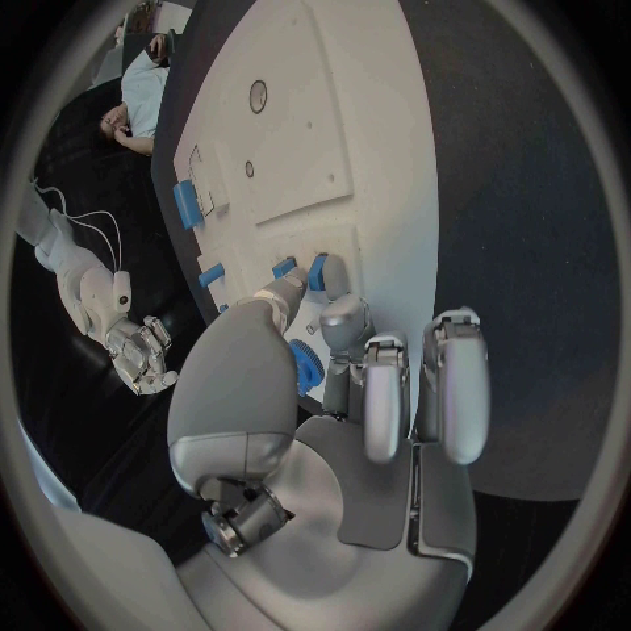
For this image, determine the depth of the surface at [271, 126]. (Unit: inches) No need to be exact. 4 inches
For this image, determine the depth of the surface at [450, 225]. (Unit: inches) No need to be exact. 3 inches
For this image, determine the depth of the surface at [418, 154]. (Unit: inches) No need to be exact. 3 inches
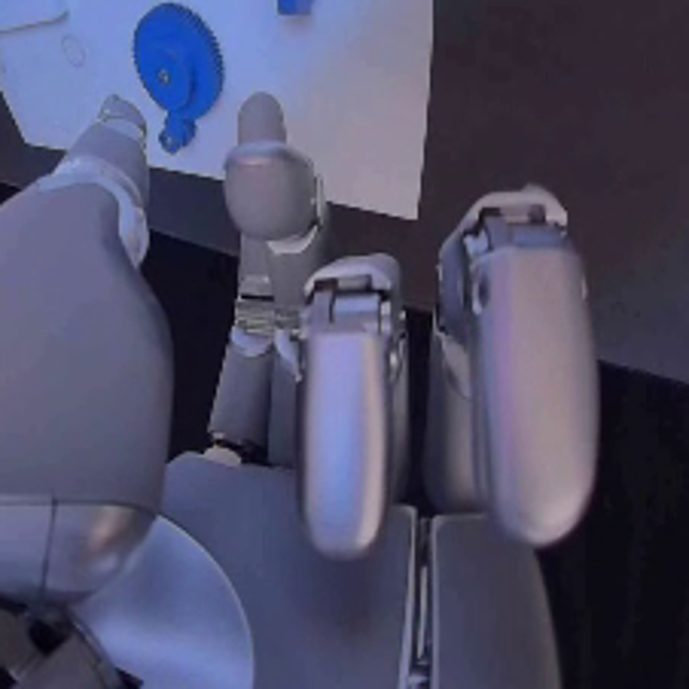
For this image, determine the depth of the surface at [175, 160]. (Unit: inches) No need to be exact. 11 inches
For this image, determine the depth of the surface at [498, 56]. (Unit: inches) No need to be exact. 7 inches
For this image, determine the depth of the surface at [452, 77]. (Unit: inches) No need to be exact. 7 inches
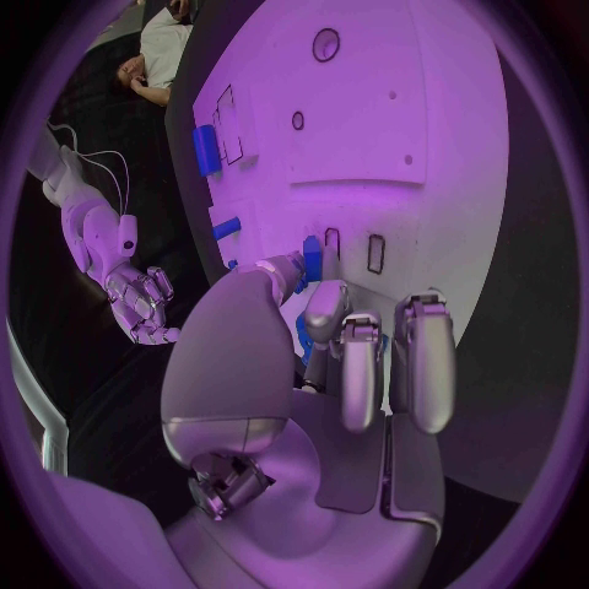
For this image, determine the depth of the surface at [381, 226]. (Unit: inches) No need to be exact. 4 inches
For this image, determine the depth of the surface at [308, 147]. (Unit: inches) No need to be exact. 4 inches
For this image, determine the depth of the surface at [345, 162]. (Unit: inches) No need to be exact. 4 inches
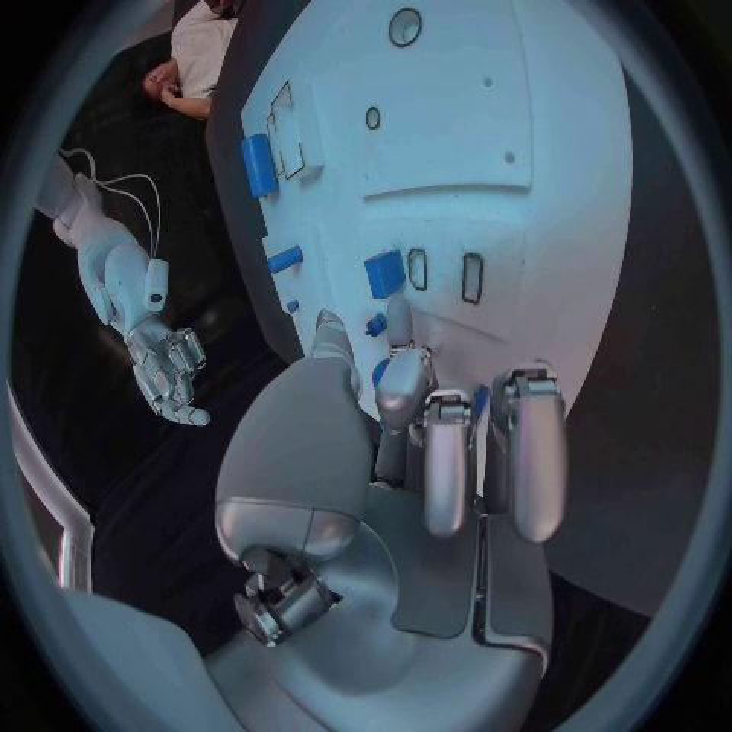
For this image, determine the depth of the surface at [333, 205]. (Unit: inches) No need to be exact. 6 inches
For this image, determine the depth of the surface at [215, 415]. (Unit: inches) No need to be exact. 33 inches
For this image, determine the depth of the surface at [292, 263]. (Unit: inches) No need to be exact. 8 inches
